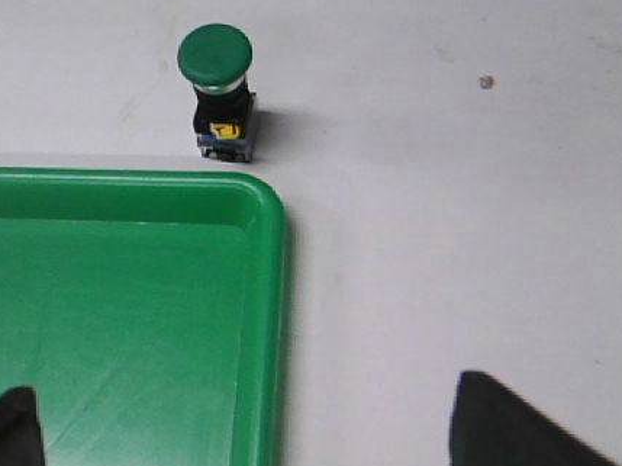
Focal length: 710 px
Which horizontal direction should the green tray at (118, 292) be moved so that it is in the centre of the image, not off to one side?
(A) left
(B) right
B
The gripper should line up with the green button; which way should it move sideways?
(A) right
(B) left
B
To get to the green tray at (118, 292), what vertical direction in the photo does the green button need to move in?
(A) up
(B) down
B
